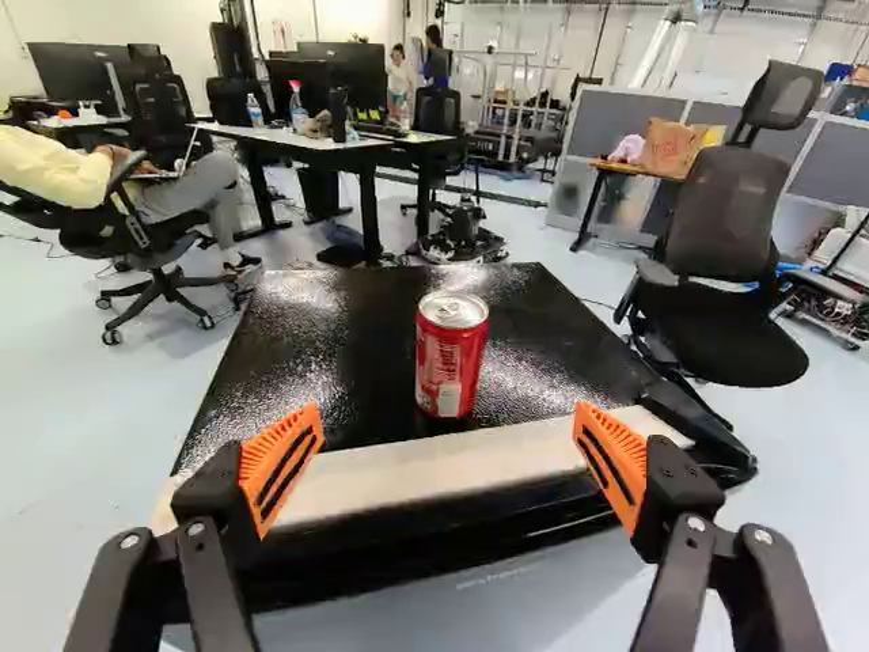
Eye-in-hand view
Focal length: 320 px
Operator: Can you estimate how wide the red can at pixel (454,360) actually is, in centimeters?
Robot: About 5.5 cm.
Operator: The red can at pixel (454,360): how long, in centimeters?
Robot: About 10.9 cm.
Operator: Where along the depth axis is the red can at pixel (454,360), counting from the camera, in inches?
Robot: Roughly 10.0 in.
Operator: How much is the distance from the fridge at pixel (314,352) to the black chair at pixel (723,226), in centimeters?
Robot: 150.3 cm or so.
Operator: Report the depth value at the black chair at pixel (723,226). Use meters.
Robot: Roughly 1.191 m from the viewpoint.
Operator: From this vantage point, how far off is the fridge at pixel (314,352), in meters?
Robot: Its depth is about 0.350 m.
